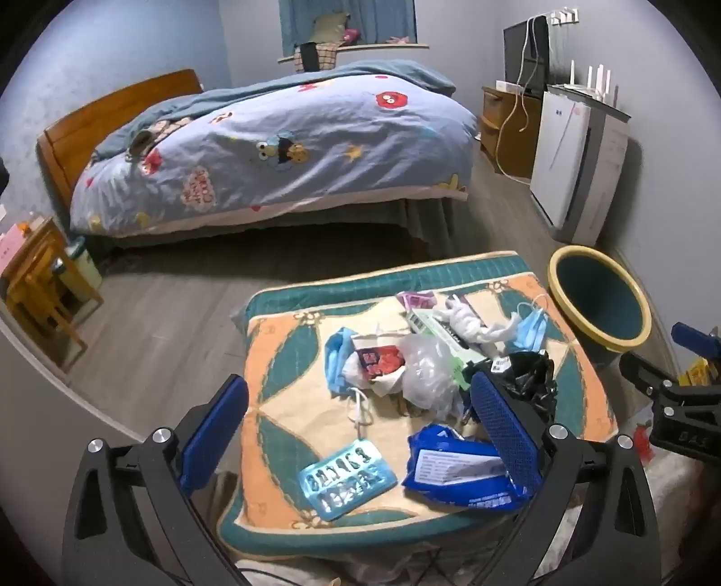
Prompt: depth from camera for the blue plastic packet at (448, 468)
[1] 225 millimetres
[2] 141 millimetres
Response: 1

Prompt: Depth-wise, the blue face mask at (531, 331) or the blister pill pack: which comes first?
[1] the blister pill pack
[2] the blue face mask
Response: 1

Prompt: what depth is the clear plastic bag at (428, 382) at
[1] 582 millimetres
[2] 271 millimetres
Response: 2

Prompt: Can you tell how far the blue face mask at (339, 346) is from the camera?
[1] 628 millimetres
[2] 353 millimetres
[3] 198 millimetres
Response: 2

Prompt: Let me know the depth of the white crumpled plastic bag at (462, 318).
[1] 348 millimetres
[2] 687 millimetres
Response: 1

